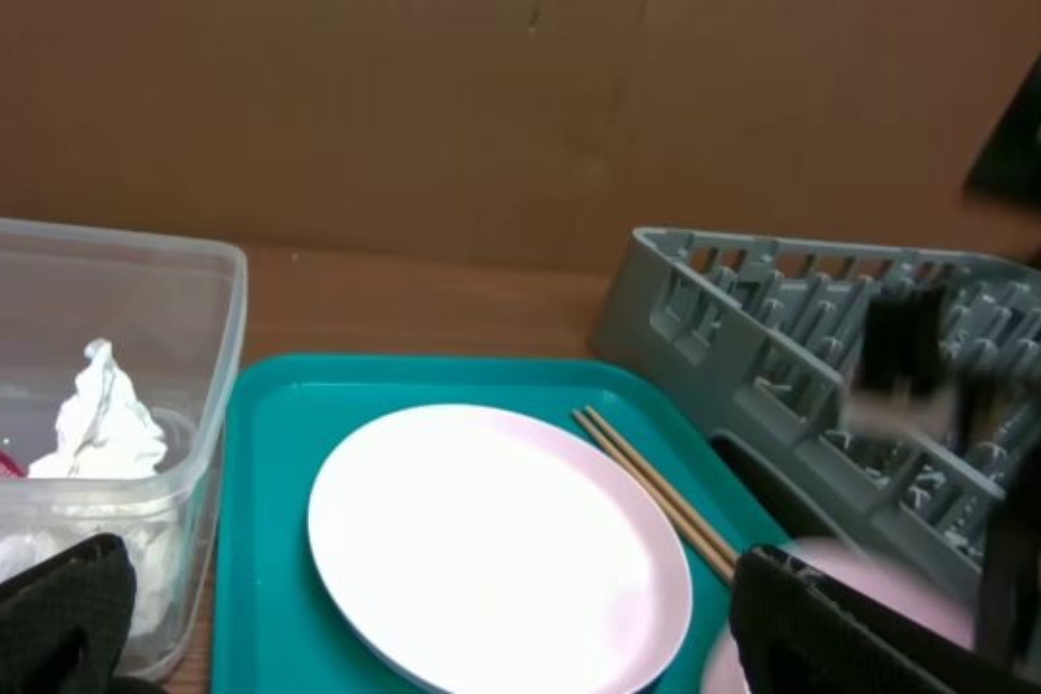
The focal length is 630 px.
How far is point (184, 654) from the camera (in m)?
0.244
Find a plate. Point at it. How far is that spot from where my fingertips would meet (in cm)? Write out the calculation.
Where the fingertips would meet: at (428, 571), depth ≈ 9.5 cm
Plate: at (500, 560), depth ≈ 30.9 cm
Ahead = object depth - fingertip depth = 30.9 - 9.5 = 21.4 cm
Right of the fingertips ≈ 3.3 cm
Down from the fingertips ≈ 7.0 cm
Straight-line distance = √(ahead² + right² + down²) = √(21.4² + 3.3² + 7.0²) = 22.8 cm
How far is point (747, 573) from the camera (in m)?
0.092
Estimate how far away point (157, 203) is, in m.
0.560
